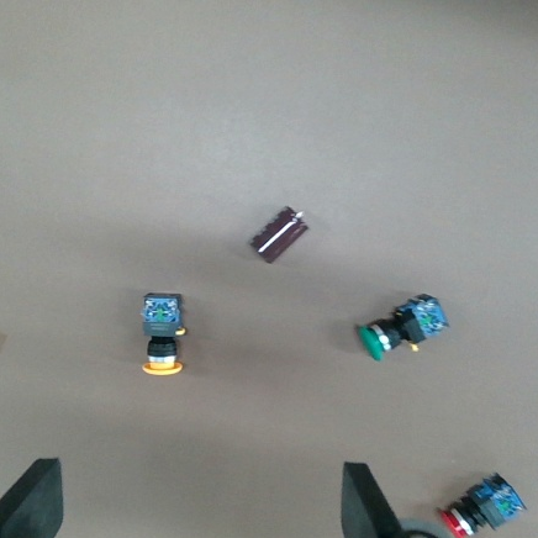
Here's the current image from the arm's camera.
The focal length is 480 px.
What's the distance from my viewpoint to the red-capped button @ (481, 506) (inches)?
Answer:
Approx. 19.3 in.
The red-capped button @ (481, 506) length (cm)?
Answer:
Approx. 7.8 cm.
